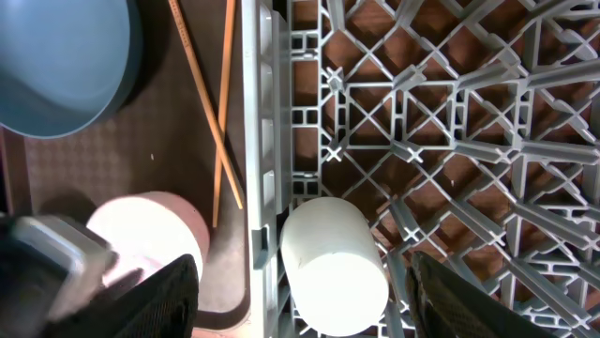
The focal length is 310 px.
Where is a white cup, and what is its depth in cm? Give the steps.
Location: (332, 261)
Edge pixels: (288, 282), (376, 252)
Span in pixels = √((376 - 288)² + (282 - 252)²) = 93 px
Real span ≈ 5.9 cm
Distance from the camera = focal length · real span / span in pixels = 310 · 5.9 / 93 = 19.7 cm
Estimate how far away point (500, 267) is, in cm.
28.2
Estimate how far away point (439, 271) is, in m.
0.076
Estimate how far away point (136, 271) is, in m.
0.266
